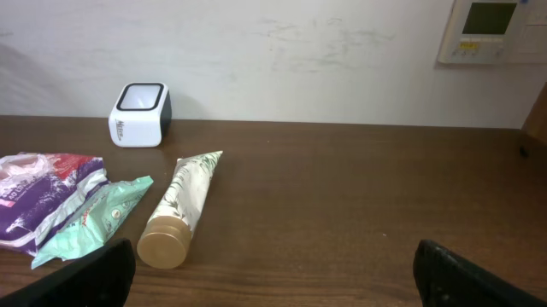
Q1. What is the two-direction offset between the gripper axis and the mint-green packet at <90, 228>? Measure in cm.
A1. left: 18.5 centimetres and down: 11.6 centimetres

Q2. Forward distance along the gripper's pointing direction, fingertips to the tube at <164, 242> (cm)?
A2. approximately 13.6 centimetres

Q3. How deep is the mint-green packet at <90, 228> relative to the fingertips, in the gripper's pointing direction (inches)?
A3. approximately 5.9 inches

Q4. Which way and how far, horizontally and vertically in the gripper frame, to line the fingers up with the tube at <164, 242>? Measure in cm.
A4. left: 10.5 centimetres and down: 12.1 centimetres

